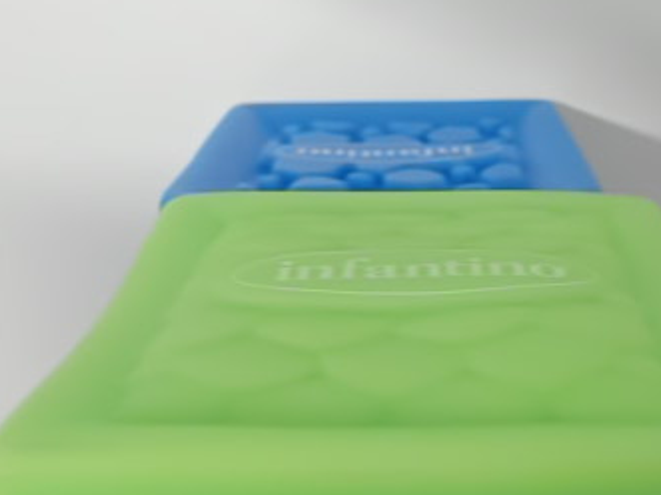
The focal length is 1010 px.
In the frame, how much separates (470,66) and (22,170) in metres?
0.08

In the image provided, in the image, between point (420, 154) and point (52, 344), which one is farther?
point (52, 344)

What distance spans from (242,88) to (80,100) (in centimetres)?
2.6

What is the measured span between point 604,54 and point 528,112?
0.053 feet

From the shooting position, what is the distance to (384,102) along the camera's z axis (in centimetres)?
16.3

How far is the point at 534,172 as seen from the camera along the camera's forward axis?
5.08 inches

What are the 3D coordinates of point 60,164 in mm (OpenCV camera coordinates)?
(-44, -14, 173)

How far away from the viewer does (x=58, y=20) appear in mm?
164

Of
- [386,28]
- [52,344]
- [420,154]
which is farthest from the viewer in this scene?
[52,344]

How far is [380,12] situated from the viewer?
0.521 ft

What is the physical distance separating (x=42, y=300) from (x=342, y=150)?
0.226 ft

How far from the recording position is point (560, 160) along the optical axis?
0.13 metres

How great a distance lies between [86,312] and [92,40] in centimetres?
4.7

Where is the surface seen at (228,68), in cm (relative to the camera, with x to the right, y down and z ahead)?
(-1.6, -2.9, 16.4)

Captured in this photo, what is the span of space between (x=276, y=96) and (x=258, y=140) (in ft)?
0.07

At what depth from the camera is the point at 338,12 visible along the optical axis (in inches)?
6.28

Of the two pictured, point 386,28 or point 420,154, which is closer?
point 420,154

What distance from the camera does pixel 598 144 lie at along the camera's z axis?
0.16m

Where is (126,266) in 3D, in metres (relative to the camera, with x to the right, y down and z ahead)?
(-0.034, 0.003, 0.178)

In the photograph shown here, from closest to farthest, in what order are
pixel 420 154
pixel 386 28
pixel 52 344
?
1. pixel 420 154
2. pixel 386 28
3. pixel 52 344

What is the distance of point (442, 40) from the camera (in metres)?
0.16

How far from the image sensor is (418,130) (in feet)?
0.49

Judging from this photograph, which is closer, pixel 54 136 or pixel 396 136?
pixel 396 136
